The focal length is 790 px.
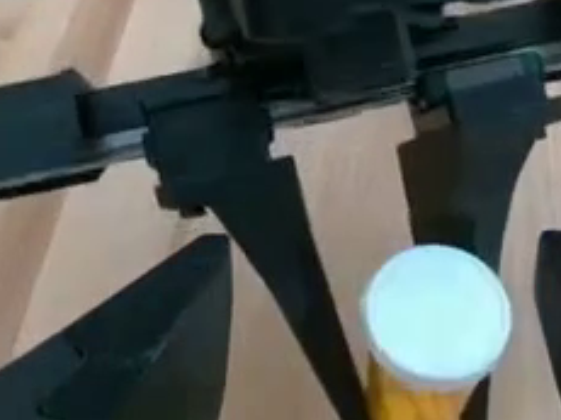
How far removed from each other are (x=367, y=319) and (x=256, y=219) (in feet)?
0.12

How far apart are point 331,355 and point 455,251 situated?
0.04m

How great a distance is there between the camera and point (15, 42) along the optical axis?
338 mm

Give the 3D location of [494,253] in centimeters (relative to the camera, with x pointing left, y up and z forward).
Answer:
(-4.9, -1.0, 18.2)

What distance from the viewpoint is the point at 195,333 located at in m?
0.09

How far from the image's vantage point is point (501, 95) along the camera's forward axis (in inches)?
6.72

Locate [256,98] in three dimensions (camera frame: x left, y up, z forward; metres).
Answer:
(0.005, 0.024, 0.169)

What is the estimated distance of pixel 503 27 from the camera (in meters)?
0.18

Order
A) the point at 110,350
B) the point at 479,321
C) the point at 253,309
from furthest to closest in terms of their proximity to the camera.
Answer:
the point at 253,309, the point at 479,321, the point at 110,350

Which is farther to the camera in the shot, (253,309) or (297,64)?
(253,309)

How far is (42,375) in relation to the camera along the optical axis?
0.07 metres

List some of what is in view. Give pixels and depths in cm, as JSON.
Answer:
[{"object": "bottle", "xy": [431, 348], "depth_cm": 13.8}]

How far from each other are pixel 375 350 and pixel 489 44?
78 mm

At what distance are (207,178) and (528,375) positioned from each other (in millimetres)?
139

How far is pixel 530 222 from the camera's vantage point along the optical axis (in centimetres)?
28.2

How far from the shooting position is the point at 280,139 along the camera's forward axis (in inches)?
12.02

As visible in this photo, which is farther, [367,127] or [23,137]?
[367,127]

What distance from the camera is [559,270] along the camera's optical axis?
0.320ft
